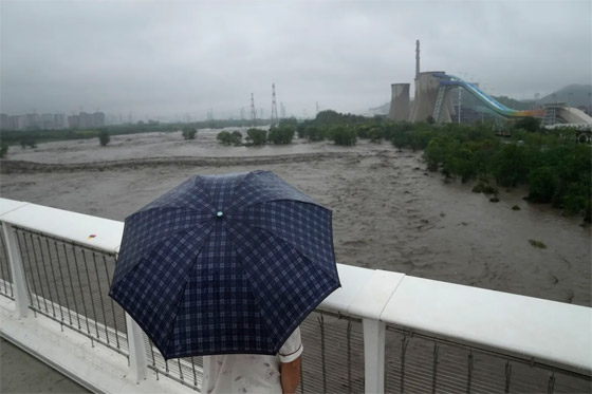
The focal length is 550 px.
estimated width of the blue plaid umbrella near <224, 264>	1.08 m
